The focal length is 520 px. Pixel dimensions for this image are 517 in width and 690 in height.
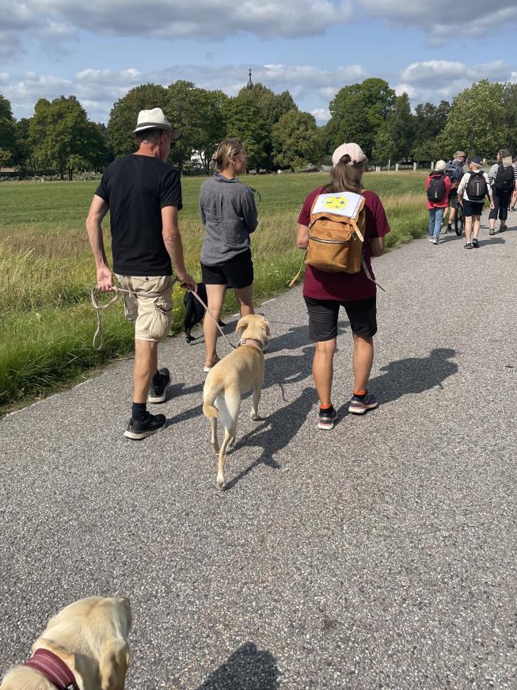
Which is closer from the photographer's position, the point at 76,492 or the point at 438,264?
the point at 76,492

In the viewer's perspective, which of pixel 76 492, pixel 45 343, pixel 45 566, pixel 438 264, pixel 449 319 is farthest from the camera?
pixel 438 264

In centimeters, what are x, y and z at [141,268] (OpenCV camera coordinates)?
(-89, -58, 392)

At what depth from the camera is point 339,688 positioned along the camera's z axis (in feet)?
6.57

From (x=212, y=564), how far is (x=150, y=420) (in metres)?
1.56

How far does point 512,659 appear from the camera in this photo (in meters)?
2.12

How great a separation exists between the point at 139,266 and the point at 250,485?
181cm

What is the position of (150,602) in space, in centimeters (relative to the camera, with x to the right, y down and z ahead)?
(-50, 120, 242)

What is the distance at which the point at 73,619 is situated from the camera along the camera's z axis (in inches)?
66.9

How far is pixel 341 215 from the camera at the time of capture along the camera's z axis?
358 cm

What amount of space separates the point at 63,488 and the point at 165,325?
1374 mm

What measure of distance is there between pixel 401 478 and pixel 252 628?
4.99 ft

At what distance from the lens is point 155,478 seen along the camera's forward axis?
3444 millimetres

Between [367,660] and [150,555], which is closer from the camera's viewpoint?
[367,660]

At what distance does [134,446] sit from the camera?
3867mm

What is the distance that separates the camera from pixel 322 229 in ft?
11.9

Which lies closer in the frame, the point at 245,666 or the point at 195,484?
the point at 245,666

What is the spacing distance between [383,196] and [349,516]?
1210 inches

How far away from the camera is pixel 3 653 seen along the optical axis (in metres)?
2.16

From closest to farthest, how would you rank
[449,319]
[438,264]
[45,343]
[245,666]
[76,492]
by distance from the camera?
[245,666], [76,492], [45,343], [449,319], [438,264]

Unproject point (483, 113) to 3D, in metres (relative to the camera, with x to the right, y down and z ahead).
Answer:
(31.78, -32.75, 74.35)

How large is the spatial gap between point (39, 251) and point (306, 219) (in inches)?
378

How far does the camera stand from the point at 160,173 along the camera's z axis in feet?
12.1
